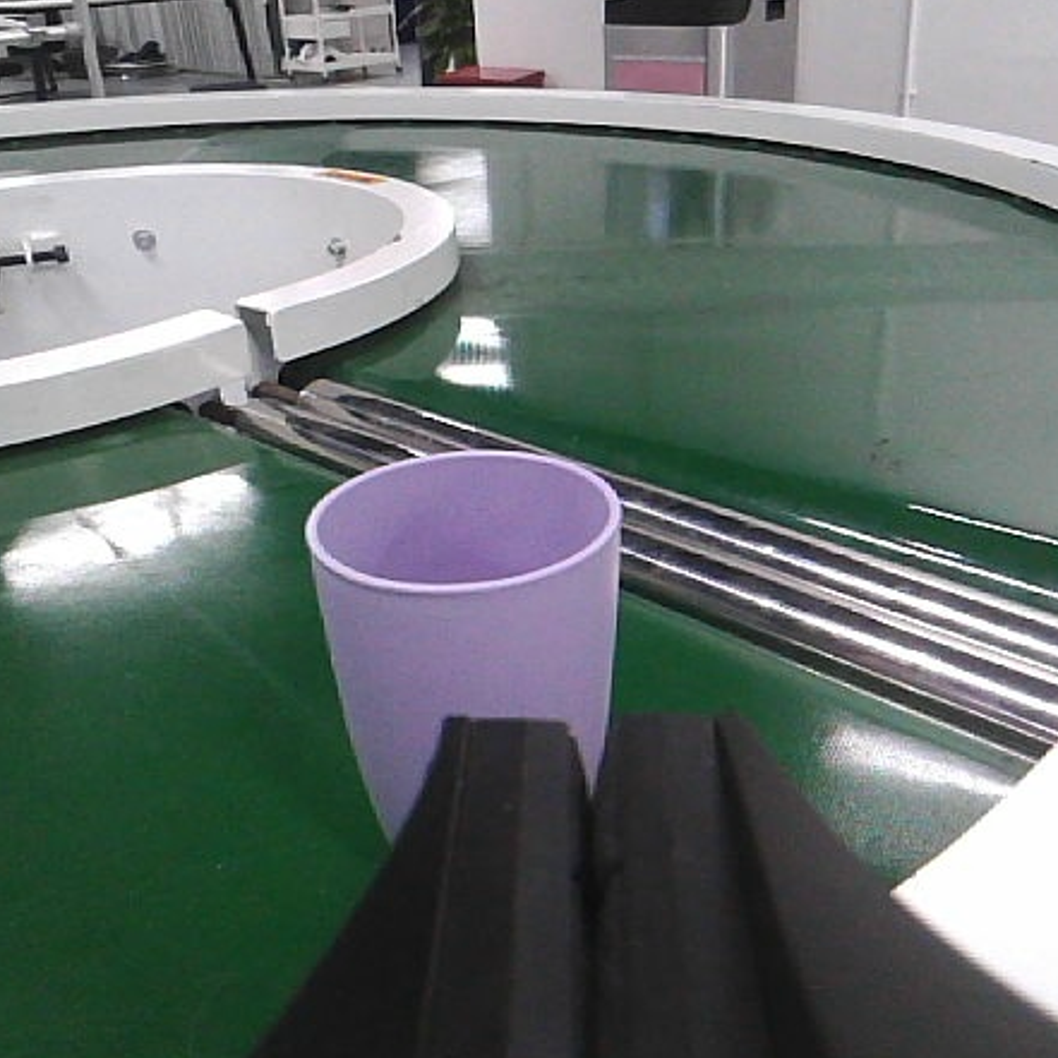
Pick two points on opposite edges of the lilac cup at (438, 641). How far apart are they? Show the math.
Physical size ~ 7.0 cm
Edge pixels: (331, 666), (617, 600)
Size in pixels = sqrt((617 - 331)**2 + (666 - 600)**2) = 294 px
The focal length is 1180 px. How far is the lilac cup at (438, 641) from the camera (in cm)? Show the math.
Distance = focal length * physical size / size in pixels = 1180 * 7.0 / 294 = 28.1 cm
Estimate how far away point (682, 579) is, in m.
0.460
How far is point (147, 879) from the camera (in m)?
0.322
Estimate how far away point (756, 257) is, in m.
0.874
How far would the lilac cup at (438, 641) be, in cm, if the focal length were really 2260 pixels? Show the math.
Distance = focal length * physical size / size in pixels = 2260 * 7.0 / 294 = 53.8 cm
